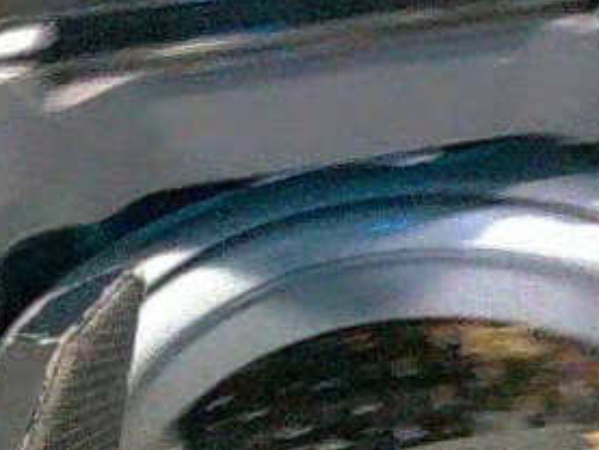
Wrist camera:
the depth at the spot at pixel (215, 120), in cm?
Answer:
45.0 centimeters
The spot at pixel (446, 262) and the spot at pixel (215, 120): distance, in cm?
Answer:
18.5 centimeters
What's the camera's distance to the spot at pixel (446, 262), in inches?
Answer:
21.7 inches
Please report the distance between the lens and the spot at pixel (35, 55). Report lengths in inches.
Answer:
16.6 inches
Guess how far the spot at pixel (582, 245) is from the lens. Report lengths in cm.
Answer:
52.7 centimeters
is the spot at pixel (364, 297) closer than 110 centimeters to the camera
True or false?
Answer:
true
